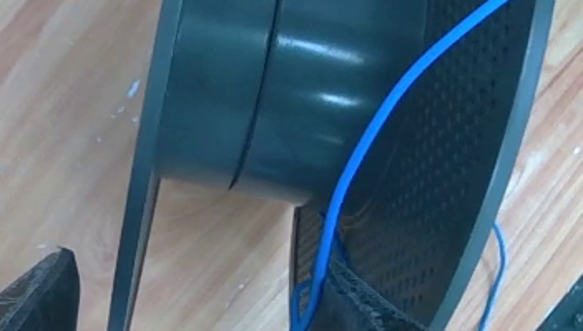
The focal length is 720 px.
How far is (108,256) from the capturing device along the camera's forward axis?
311mm

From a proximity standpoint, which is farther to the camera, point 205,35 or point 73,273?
point 205,35

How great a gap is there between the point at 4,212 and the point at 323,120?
7.26 inches

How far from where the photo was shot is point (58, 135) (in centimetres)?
30.7

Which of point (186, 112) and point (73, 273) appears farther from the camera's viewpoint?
point (186, 112)

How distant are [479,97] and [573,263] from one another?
0.739 ft

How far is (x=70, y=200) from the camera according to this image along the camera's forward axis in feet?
1.011

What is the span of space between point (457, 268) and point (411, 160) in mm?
38

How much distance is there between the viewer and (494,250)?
0.339 metres

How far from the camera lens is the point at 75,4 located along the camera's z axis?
306mm

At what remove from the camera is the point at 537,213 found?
34.2cm

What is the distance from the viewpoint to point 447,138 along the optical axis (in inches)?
6.16

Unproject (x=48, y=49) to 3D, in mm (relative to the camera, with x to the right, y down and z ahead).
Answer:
(-106, -51, 305)

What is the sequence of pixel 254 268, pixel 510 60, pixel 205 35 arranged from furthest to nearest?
1. pixel 254 268
2. pixel 205 35
3. pixel 510 60

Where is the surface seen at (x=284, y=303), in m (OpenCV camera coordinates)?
(-0.004, 0.062, 0.324)

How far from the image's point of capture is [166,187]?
1.032 feet

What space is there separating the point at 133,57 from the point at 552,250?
0.683 ft

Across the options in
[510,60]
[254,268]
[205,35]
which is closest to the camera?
[510,60]

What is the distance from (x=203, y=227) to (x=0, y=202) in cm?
9.0

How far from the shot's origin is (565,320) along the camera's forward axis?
36.1cm

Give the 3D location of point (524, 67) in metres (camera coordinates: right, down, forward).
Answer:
(0.040, -0.017, 0.133)

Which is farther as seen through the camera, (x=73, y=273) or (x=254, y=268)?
(x=254, y=268)
